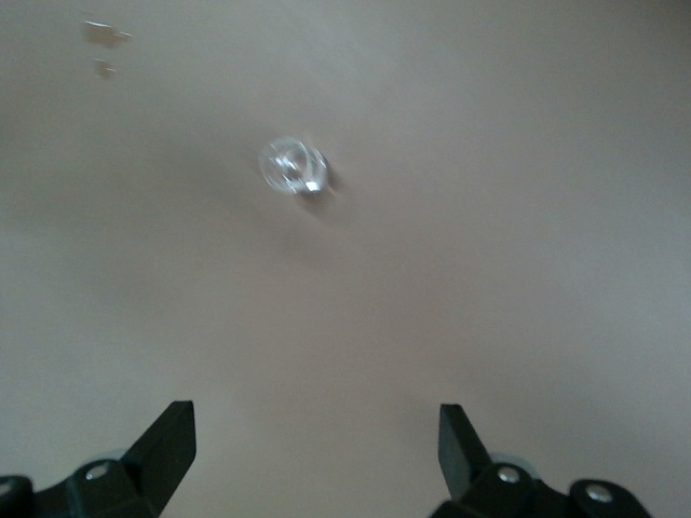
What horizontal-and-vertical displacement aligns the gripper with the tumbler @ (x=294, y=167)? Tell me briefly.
4.3 centimetres left and 12.5 centimetres up.
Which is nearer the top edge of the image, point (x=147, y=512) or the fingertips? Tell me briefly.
The fingertips are closer to the top edge than point (x=147, y=512).
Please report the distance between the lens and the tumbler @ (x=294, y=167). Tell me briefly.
Estimated at 44.0 centimetres.
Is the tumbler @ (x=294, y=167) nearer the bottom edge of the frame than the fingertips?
No.
